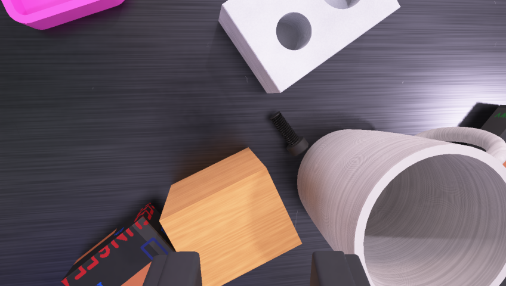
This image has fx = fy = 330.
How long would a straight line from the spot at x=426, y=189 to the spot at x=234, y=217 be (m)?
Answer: 0.139
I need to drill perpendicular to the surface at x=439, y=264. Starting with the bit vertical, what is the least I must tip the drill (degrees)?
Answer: 90
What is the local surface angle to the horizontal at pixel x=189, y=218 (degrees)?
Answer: 0
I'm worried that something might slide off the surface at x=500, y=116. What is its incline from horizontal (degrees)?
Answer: 90
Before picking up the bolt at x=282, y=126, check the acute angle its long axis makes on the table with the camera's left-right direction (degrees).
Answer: 53
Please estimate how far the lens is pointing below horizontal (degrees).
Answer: 78
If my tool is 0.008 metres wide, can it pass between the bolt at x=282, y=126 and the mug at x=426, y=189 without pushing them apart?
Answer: Nope
